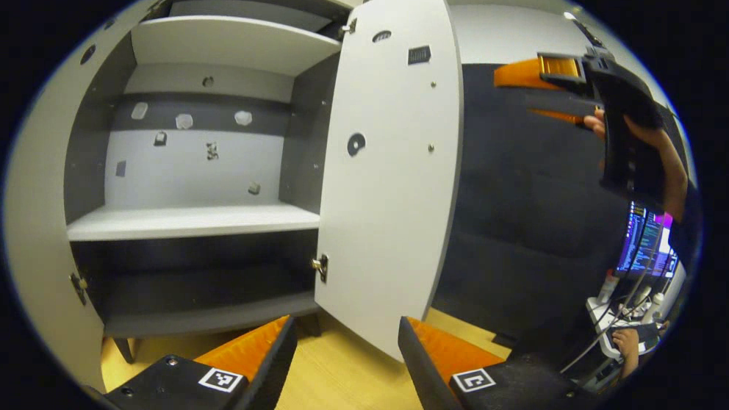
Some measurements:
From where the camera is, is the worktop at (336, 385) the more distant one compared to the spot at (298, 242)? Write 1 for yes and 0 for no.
0

